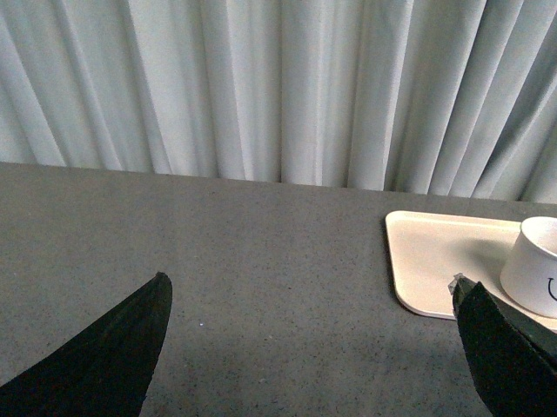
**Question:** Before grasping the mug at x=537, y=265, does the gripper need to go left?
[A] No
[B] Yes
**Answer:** A

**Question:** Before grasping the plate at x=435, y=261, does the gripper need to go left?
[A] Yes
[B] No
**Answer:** B

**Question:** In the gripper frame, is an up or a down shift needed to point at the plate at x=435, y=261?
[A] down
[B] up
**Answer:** A

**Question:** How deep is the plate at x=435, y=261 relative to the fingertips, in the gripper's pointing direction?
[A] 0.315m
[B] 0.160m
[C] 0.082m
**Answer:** A

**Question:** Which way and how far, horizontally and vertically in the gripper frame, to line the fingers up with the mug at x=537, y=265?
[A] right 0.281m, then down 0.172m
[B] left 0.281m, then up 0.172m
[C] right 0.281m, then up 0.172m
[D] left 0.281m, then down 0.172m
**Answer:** A

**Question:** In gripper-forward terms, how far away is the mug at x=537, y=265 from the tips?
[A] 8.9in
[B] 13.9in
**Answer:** A

